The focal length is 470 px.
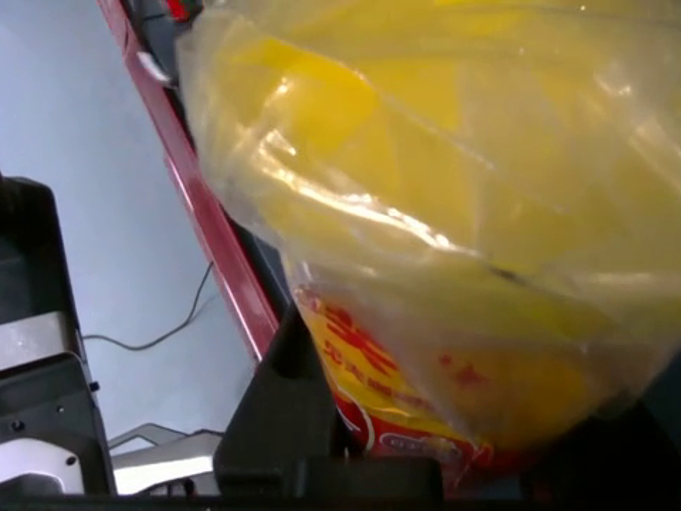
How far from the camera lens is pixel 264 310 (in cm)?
29.5

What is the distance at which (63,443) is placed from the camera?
0.554 metres

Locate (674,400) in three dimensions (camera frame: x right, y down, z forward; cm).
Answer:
(19.3, 8.4, 24.9)

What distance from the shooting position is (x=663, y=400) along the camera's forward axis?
250 mm

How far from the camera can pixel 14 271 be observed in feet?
2.027

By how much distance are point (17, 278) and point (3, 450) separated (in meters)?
0.202

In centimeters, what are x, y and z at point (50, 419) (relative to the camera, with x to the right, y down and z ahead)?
(-33.3, 19.0, 56.3)

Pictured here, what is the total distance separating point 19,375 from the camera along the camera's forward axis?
57.0cm

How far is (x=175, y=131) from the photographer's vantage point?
1.367 feet

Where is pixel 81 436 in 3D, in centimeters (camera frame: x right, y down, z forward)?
(-29.7, 20.9, 55.9)

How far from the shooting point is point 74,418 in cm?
56.7

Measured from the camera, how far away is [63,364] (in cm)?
58.6

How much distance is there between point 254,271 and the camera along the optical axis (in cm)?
30.6
